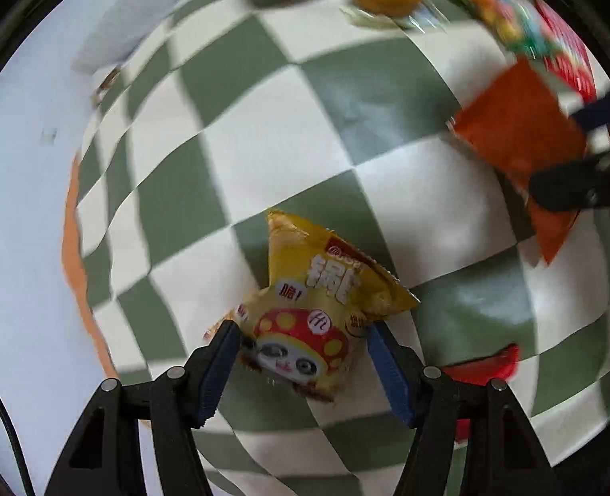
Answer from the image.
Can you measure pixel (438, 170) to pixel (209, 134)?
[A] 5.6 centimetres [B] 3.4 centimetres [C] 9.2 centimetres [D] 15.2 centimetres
D
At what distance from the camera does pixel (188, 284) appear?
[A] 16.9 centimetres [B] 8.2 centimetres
A
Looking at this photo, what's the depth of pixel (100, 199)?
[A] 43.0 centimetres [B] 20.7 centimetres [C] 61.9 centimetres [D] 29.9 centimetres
B
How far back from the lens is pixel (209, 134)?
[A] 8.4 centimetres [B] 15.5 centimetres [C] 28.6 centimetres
B
